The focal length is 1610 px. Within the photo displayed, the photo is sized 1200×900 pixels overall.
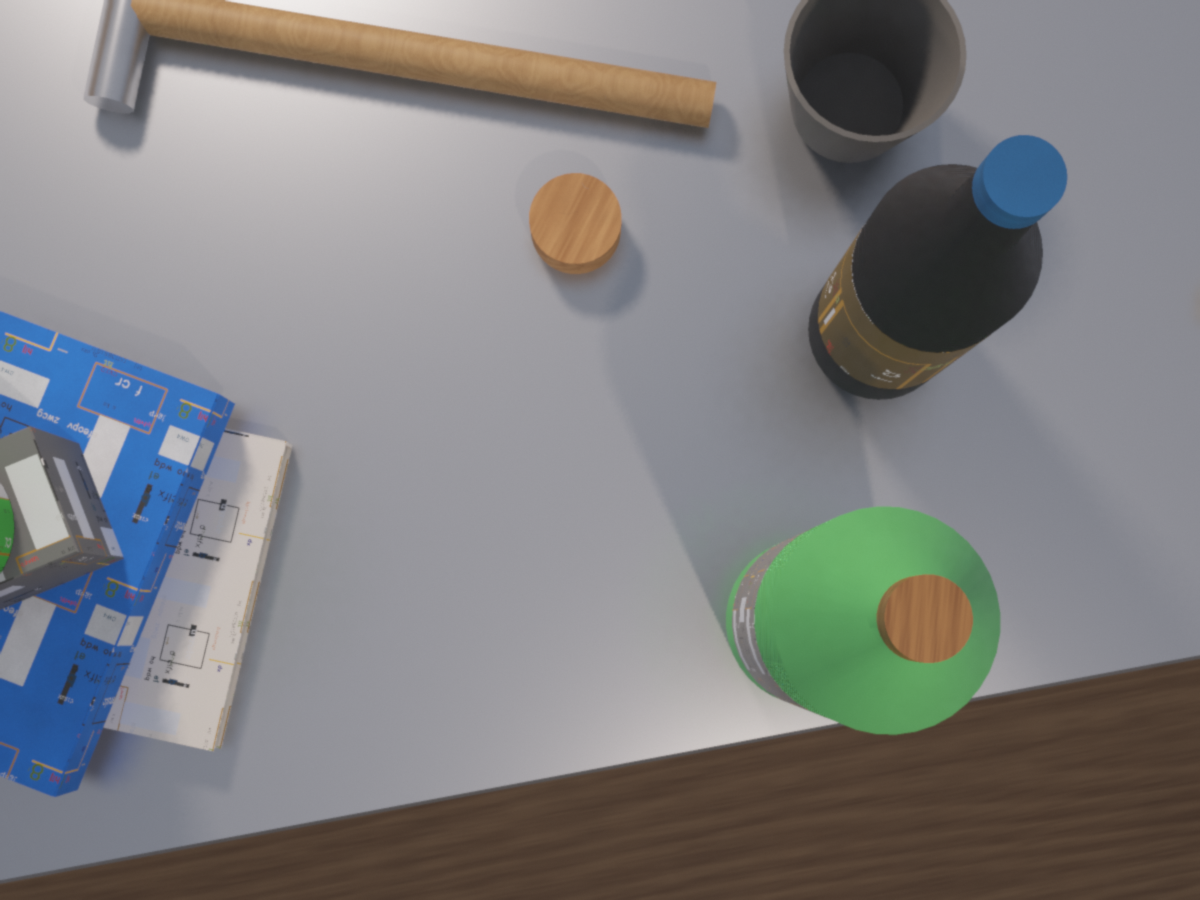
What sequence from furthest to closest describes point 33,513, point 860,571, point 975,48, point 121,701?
point 975,48
point 121,701
point 33,513
point 860,571

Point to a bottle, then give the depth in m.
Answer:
[868,620], 0.572 m

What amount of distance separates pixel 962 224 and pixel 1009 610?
1.009 ft

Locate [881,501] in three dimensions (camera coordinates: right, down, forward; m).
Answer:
(0.151, 0.028, 0.863)

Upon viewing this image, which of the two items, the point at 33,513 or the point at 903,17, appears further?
the point at 903,17

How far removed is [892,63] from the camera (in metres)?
0.877

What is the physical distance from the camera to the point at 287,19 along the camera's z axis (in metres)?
0.865

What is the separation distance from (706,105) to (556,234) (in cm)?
10.7

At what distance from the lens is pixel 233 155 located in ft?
2.896

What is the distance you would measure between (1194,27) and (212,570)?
610 mm

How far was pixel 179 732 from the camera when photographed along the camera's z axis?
83.1 cm

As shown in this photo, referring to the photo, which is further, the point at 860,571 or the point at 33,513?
the point at 33,513

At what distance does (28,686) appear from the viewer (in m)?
0.798

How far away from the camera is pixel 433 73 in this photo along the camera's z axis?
86.7 centimetres

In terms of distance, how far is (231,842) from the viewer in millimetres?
1504

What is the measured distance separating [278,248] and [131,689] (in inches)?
9.71

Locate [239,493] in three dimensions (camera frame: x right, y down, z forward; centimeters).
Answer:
(-18.9, 2.3, 84.5)

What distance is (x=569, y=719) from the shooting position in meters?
0.850
